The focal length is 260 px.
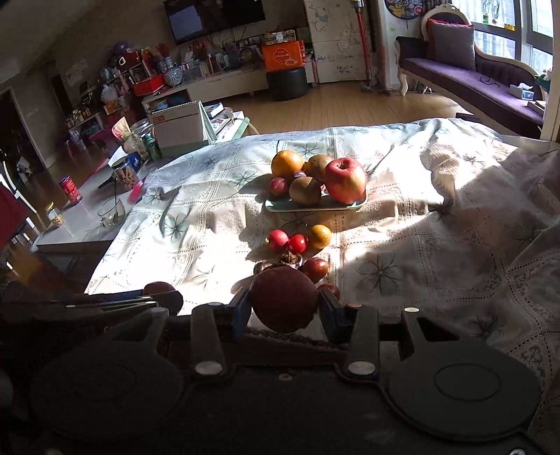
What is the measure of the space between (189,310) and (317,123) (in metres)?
1.789

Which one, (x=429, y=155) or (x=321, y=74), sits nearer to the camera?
(x=429, y=155)

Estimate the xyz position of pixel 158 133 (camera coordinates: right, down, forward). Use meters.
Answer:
(-0.550, -0.411, 0.975)

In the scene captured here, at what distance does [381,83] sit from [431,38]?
2.489ft

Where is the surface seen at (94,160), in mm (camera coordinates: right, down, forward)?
(-2952, -1063, 3125)

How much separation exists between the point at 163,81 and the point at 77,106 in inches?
68.78

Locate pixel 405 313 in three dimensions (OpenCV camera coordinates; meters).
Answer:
(0.042, 0.029, 0.081)

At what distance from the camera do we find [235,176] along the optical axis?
58.4 cm

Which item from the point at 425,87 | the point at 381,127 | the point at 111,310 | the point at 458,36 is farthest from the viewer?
the point at 425,87

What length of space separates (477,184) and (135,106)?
150.37 inches

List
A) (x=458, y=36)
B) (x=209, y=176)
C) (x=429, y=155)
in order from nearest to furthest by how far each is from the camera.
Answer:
(x=429, y=155) → (x=209, y=176) → (x=458, y=36)

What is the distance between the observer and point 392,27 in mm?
1723

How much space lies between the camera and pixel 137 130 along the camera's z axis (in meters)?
1.116

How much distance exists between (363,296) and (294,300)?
0.786 ft

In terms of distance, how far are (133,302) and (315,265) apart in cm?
26.5

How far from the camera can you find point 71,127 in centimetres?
299.7

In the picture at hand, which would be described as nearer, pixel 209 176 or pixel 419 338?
pixel 419 338

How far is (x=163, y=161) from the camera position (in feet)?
3.494

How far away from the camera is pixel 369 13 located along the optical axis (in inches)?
74.82

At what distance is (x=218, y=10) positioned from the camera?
2256 mm

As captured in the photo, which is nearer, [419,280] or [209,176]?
[419,280]

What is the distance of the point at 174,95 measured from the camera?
8.909 feet

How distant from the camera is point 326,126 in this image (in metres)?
1.765
